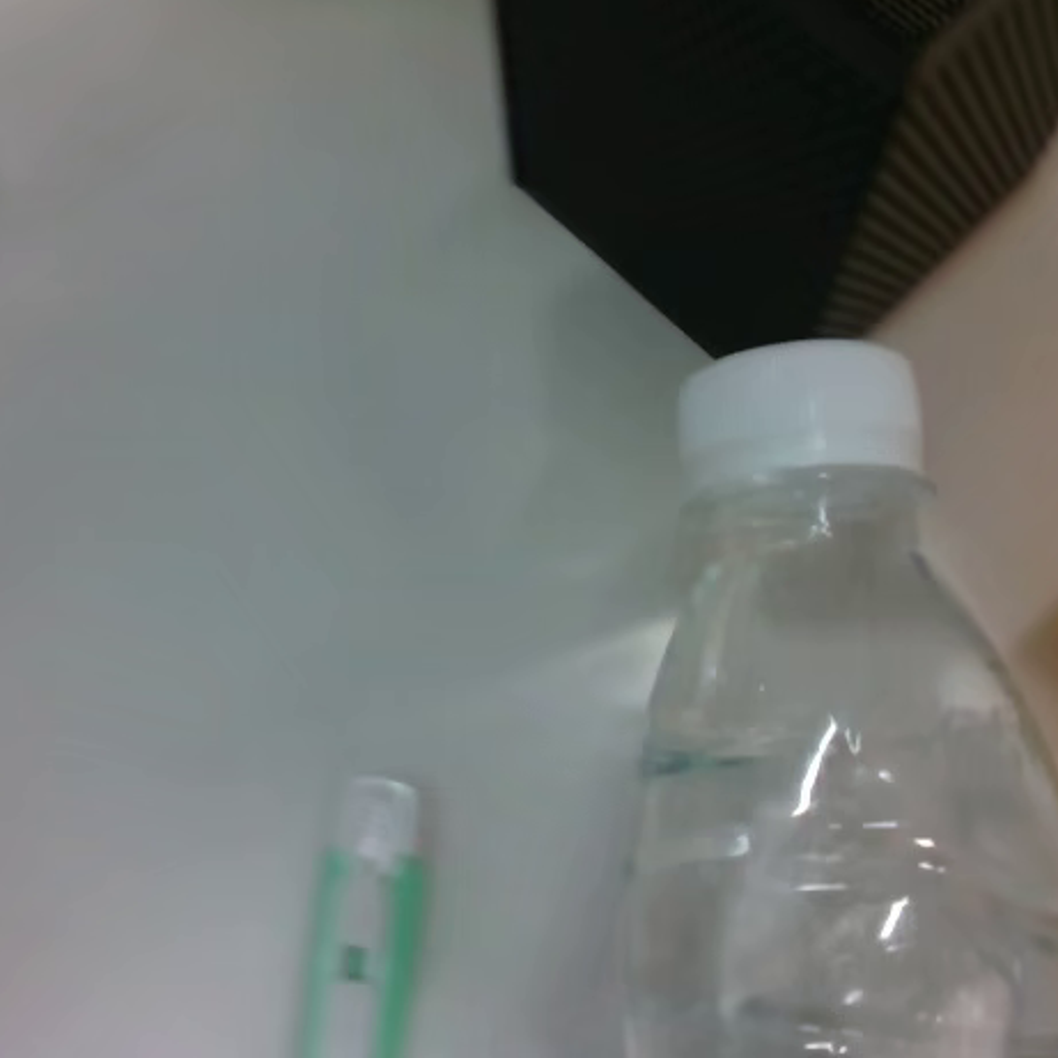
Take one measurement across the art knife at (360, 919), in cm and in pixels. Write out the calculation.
Physical size ~ 1.7 cm
Opposite edges: (314, 913), (421, 928)
Size in the image = sqrt((421 - 314)**2 + (928 - 913)**2) = 108 px
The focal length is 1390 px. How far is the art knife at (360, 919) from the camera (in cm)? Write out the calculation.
Distance from the camera = focal length * physical size / size in the image = 1390 * 1.7 / 108 = 21.9 cm
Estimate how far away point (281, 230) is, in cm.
26.7
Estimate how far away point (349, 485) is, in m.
0.251
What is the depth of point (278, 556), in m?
0.248
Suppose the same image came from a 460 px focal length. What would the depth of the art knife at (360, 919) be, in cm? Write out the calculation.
Distance from the camera = focal length * physical size / size in the image = 460 * 1.7 / 108 = 7.2 cm
